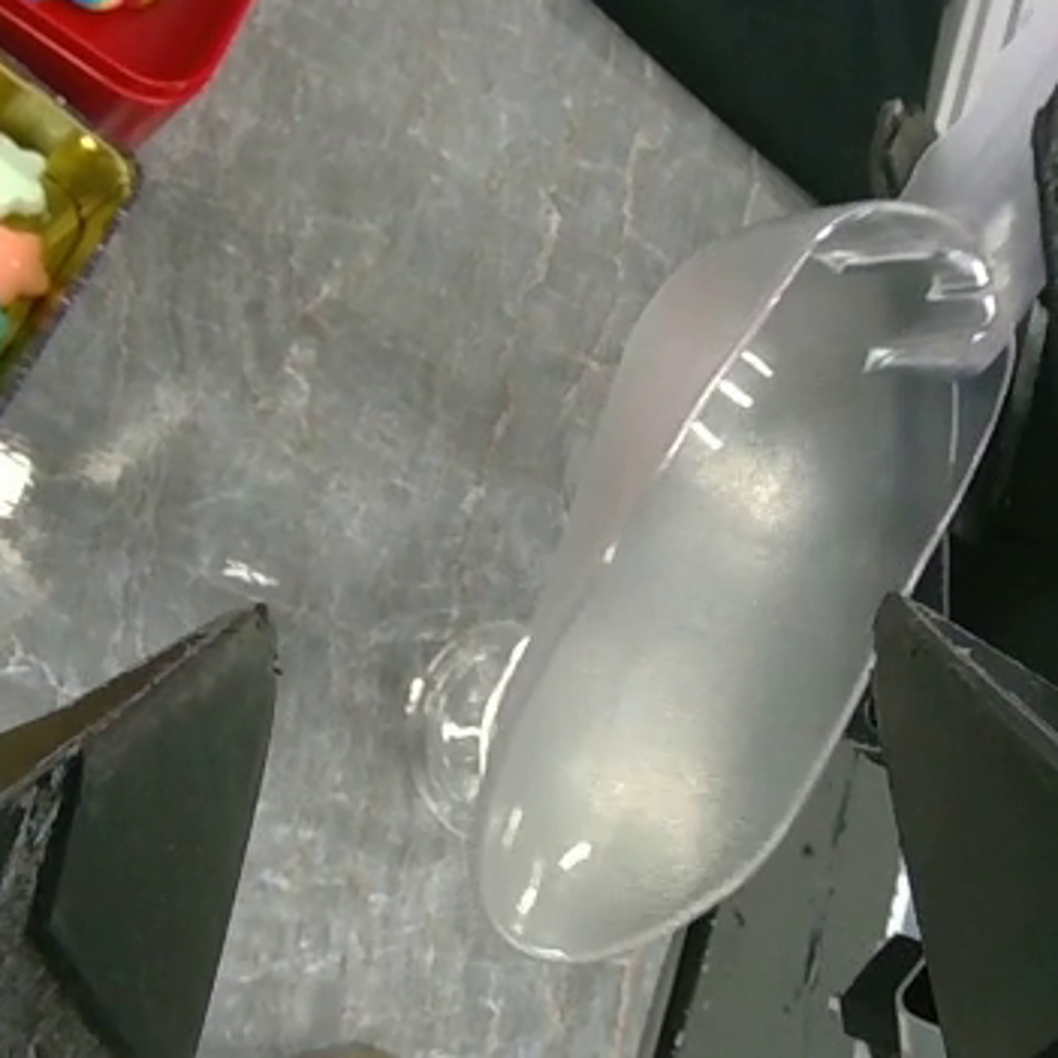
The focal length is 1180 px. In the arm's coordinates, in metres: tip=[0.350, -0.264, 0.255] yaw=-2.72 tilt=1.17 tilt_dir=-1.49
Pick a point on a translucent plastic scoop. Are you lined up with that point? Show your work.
Translucent plastic scoop: pixel (809, 390)
Going straight down, the gripper lands at: (56, 664)
Error right in the picture ≈ 0.048 m
Error up in the picture ≈ 0.039 m
Picture right, in the arm's axes = (cos(yaw), sin(yaw)) = (cos(-2.72), sin(-2.72)) = (-0.912, -0.409)
Picture up, in the arm's axes = (-sin(yaw), cos(yaw)) = (0.409, -0.912)
Move = error right × picture right + error up × picture up = 0.048 × (-0.912, -0.409) + 0.039 × (0.409, -0.912) = (-0.028, -0.055) m
Target = tip + move = (0.350, -0.264) + (-0.028, -0.055) = (0.322, -0.319) m
Length of the move = √((-0.028)² + (-0.055)²) = 0.062 m
Lined up (within 0.02 m)? 0.062 ≥ 0.02, so no
